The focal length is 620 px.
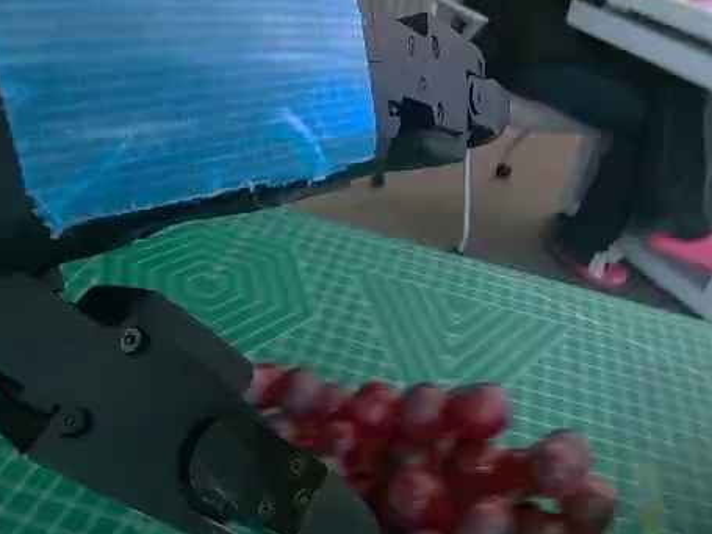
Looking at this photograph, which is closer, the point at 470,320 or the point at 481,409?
the point at 481,409

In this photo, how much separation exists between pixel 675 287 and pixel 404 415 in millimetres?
1911

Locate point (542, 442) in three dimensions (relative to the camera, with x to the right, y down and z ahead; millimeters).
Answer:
(59, 55, 189)

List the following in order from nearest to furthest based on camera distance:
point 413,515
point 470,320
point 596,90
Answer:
point 413,515, point 470,320, point 596,90

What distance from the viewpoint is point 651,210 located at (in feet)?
5.247

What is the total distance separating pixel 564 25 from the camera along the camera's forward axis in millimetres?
1670

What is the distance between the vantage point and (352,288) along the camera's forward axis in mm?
338

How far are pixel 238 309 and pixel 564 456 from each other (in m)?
0.178

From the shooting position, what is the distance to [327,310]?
12.56 inches

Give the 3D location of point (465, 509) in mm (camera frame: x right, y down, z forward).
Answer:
(32, 72, 177)

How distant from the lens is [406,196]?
7.111ft

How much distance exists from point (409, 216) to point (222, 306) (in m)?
1.770

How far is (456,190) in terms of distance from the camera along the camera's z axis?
2274 millimetres

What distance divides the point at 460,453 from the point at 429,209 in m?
1.950

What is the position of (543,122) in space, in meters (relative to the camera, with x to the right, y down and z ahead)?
(0.537, -0.410, 1.743)

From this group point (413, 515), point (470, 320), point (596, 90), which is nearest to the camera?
point (413, 515)

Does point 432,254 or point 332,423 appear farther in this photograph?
point 432,254

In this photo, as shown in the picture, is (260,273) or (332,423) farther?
(260,273)

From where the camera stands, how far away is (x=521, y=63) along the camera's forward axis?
1671 millimetres

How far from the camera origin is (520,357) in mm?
314

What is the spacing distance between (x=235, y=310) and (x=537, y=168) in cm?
250.7

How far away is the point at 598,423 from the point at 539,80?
1547 mm

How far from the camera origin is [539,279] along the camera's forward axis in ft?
1.245
